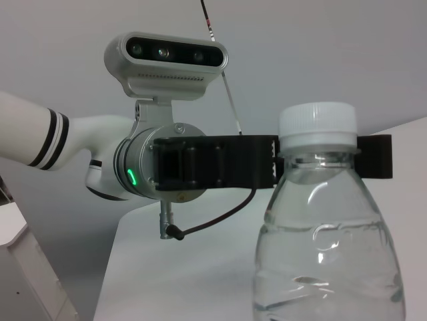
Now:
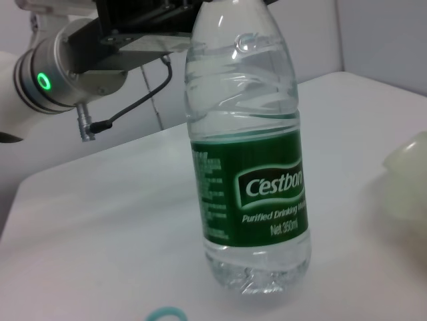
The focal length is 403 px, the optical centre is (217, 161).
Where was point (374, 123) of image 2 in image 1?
out of view
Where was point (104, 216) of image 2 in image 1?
[198, 267]
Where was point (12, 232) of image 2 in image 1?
[113, 275]
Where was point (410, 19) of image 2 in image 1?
out of view
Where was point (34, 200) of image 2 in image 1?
[132, 241]
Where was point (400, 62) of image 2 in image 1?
out of view
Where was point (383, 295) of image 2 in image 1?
out of view
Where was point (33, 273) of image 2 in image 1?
out of view
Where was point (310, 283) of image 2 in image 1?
out of view
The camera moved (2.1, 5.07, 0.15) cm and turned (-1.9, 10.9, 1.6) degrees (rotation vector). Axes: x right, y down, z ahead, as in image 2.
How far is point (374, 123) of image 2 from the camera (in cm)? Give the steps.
Match in image 1: out of view, so can't triangulate
Estimated depth ≈ 53.7 cm
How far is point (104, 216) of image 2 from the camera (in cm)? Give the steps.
Match in image 1: (198, 267)
Lens distortion: small
Without the rotation = (198, 267) rotated by (1.9, -10.9, -1.6) degrees = (123, 257)
Disparity in y = 257 − 216 = 41 px
Pixels from centre = 257 − 161 = 96 px
Depth = (focal length × move down − pixels from centre × move ahead) / disparity = (403 × 5.07 − 96 × 0.15) / 41 = (2043.21 − 14.4) / 41 = 2028.81 / 41 = 49.5 cm
